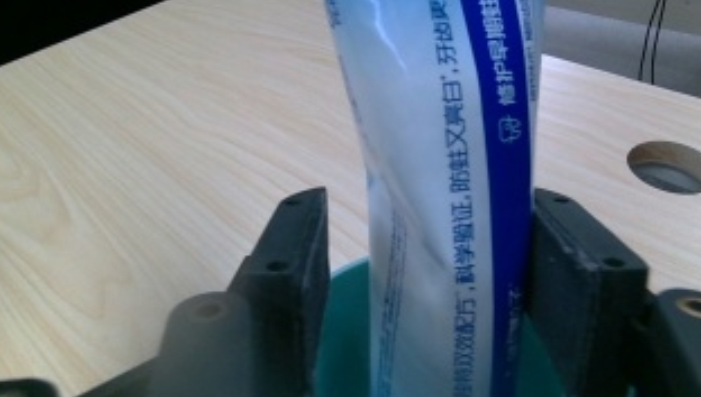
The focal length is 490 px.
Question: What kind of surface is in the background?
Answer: A light wood-grain tabletop

Question: Which is further into the scene, point (133, 252) or point (30, 180)? Reply in plain English.
Answer: My answer is point (30, 180).

Question: Give the depth of the tube @ (443, 153) relative to the camera. Reply in plain English.
Answer: Maybe 76 mm.

Question: Please compare point (88, 348) and point (499, 21) and say which is nearer to the camera. Reply in plain English.
Answer: Point (499, 21) is closer.

Question: Who's closer to the camera, point (34, 200) or point (567, 337)? Reply in plain English.
Answer: The nearer one is point (567, 337).

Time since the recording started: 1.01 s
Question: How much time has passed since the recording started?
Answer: 1.01 seconds have passed since the recording started.

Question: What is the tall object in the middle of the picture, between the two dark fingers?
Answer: A white and blue toothpaste tube

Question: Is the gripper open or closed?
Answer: Partly open, around an object

